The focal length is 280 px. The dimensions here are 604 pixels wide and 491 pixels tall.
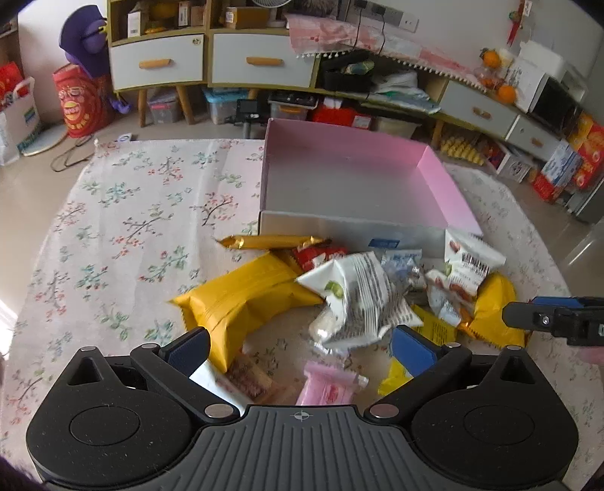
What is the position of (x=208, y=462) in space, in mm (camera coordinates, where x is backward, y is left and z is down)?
(-42, 18, 39)

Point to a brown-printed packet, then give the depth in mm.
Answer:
(247, 378), 178 mm

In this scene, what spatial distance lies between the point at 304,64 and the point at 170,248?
866 mm

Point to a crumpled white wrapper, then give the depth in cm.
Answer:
(362, 298), 17.9 cm

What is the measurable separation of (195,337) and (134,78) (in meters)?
1.061

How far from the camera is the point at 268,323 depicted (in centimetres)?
22.5

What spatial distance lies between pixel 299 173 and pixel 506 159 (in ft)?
4.530

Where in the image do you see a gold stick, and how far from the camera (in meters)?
[271,241], 0.230 meters

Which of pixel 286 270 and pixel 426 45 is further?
pixel 426 45

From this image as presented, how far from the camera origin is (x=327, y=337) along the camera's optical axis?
0.562 ft

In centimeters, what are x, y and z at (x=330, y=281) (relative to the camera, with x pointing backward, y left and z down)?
(-20.3, -2.0, 1.5)

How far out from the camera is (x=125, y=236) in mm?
252

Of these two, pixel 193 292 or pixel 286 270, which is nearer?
pixel 193 292

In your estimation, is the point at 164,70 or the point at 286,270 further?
the point at 164,70

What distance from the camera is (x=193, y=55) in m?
0.703

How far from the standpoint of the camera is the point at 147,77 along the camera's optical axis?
0.724 m

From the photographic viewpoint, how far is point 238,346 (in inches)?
7.29

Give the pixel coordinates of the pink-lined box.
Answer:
(355, 177)

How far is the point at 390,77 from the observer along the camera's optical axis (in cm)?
89.8

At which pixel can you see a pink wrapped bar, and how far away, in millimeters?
(328, 385), 180 millimeters

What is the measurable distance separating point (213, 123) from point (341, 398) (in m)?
1.094

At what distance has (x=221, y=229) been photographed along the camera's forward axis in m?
0.278

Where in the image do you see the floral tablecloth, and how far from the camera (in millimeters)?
[124,219], 265 millimeters
